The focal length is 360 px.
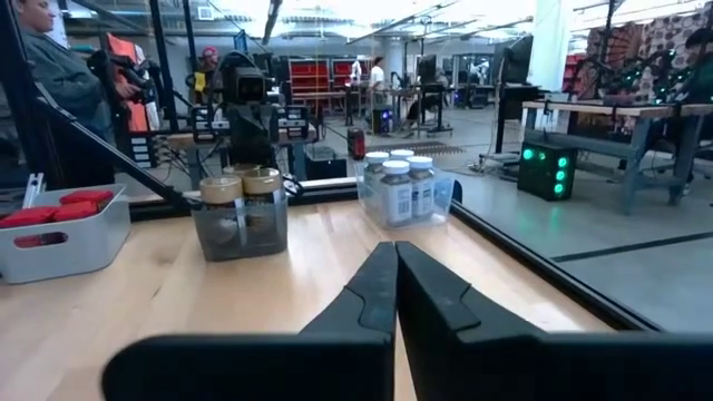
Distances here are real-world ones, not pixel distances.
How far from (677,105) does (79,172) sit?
3.703 metres

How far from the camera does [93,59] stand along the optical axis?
2.133 m

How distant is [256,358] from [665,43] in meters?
4.536

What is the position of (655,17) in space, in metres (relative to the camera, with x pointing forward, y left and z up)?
(3.343, -2.780, 1.724)

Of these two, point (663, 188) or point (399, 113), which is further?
point (399, 113)

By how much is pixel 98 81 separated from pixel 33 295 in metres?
2.022

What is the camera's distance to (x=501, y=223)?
2.898 metres

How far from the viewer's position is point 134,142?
92.99 inches

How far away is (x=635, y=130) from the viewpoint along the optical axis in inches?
115.40

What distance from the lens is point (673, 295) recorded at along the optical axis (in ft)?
6.143

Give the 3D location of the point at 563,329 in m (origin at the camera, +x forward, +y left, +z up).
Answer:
(0.361, -0.208, -0.126)

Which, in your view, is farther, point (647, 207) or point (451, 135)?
point (451, 135)

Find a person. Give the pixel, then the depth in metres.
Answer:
[61,78], 1.753 metres

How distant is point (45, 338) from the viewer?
14.79 inches

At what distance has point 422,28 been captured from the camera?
4.911 m

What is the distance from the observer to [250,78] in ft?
1.848

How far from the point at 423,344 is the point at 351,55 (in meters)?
5.238

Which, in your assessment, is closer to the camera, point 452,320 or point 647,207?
point 452,320
